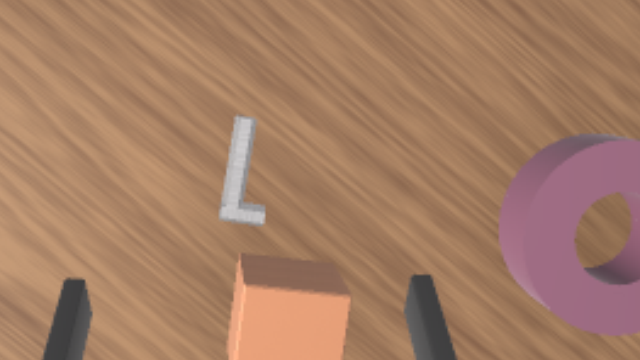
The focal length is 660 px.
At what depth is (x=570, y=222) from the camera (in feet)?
0.777

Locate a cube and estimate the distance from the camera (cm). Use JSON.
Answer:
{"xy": [288, 327], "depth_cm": 21.1}

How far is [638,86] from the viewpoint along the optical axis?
25.3cm

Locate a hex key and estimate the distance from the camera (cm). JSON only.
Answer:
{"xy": [239, 176], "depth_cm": 22.8}

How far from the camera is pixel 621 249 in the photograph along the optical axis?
263 millimetres

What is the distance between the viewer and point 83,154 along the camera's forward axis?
22.3cm
